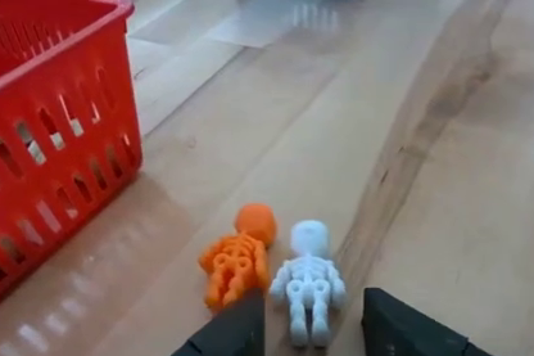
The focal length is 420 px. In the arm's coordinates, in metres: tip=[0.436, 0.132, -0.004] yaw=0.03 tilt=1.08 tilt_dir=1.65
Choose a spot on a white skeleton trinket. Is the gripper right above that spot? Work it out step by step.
White skeleton trinket: at (308, 276)
Spot straight below the gripper: (315, 307)
Error right in the image ≈ -0.001 m
Error up in the image ≈ 0.005 m
Image right, in the arm's axes = (cos(yaw), sin(yaw)) = (cos(0.03), sin(0.03)) = (1.000, 0.030)
Image up, in the arm's axes = (-sin(yaw), cos(yaw)) = (-0.030, 1.000)
Move = error right × image right + error up × image up = -0.001 × (1.000, 0.030) + 0.005 × (-0.030, 1.000) = (-0.001, 0.005) m
Goal = tip + move = (0.436, 0.132) + (-0.001, 0.005) = (0.435, 0.137) m
Length of the move = √((-0.001)² + 0.005²) = 0.005 m
Lined up (within 0.02 m)? 0.005 < 0.02, so yes
